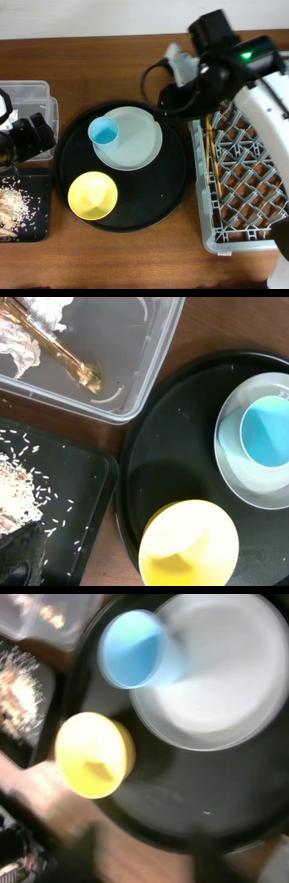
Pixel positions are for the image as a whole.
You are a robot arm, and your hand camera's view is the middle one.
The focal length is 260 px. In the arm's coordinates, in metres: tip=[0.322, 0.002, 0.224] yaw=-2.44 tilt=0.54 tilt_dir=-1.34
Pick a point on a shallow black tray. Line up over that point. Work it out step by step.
Shallow black tray: at (90, 498)
Spot straight below the gripper: (124, 472)
Offset right in the image ≈ -0.039 m
Offset up in the image ≈ -0.032 m
Image right, in the arm's axes = (cos(yaw), sin(yaw)) = (cos(-2.44), sin(-2.44)) = (-0.764, -0.645)
Image up, in the arm's axes = (-sin(yaw), cos(yaw)) = (0.645, -0.764)
Move = offset right × image right + offset up × image up = -0.039 × (-0.764, -0.645) + (-0.032) × (0.645, -0.764) = (0.009, 0.050) m
Goal = tip + move = (0.322, 0.002) + (0.009, 0.050) = (0.331, 0.052) m
Length of the move = √(0.009² + 0.050²) = 0.051 m
Lined up before the move (within 0.02 m)? 0.051 ≥ 0.02, so no
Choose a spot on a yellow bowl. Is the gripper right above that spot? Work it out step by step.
Yellow bowl: at (186, 541)
Spot straight below the gripper: (124, 472)
Offset right in the image ≈ 0.082 m
Offset up in the image ≈ -0.092 m
Image right, in the arm's axes = (cos(yaw), sin(yaw)) = (cos(-2.44), sin(-2.44)) = (-0.764, -0.645)
Image up, in the arm's axes = (-sin(yaw), cos(yaw)) = (0.645, -0.764)
Move = offset right × image right + offset up × image up = 0.082 × (-0.764, -0.645) + (-0.092) × (0.645, -0.764) = (-0.122, 0.017) m
Goal = tip + move = (0.322, 0.002) + (-0.122, 0.017) = (0.200, 0.019) m
Length of the move = √((-0.122)² + 0.017²) = 0.123 m
Lined up (within 0.02 m)? 0.123 ≥ 0.02, so no
